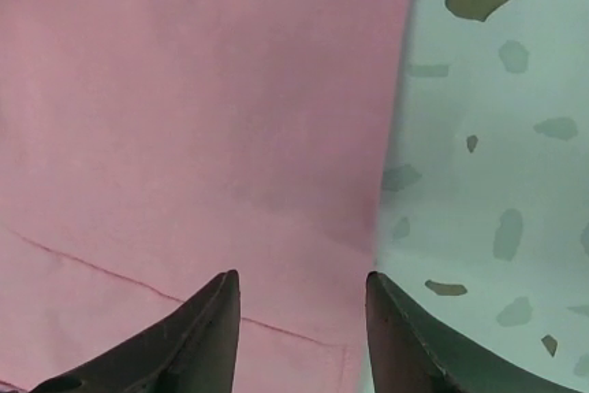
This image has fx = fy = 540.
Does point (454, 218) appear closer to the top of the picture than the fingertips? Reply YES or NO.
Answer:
YES
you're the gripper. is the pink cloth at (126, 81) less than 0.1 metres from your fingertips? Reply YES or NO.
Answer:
YES
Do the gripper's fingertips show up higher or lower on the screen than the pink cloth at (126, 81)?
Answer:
lower
